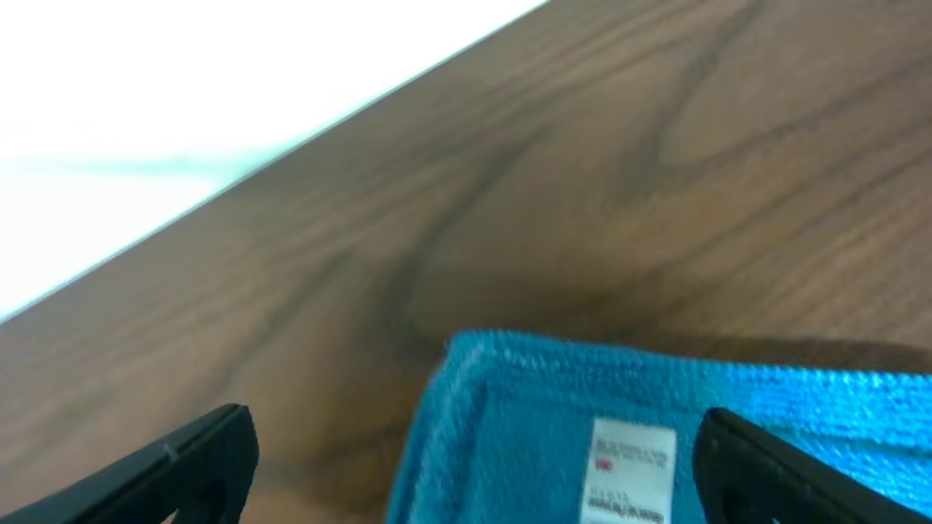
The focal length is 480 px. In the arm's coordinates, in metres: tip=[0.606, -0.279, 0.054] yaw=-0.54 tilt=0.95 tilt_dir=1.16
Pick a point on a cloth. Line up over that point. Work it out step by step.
Cloth: pixel (524, 424)
Where the gripper would land: (495, 455)
Offset right in the image ≈ 0.009 m
Offset up in the image ≈ 0.009 m
Image right, in the arm's axes = (cos(yaw), sin(yaw)) = (cos(-0.54), sin(-0.54)) = (0.858, -0.514)
Image up, in the arm's axes = (-sin(yaw), cos(yaw)) = (0.514, 0.858)
Move = offset right × image right + offset up × image up = 0.009 × (0.858, -0.514) + 0.009 × (0.514, 0.858) = (0.012, 0.003) m
New position = tip + move = (0.606, -0.279) + (0.012, 0.003) = (0.618, -0.276) m
Distance to move = √(0.012² + 0.003²) = 0.012 m
Lined up to begin with (within 0.02 m)? 0.012 < 0.02, so yes
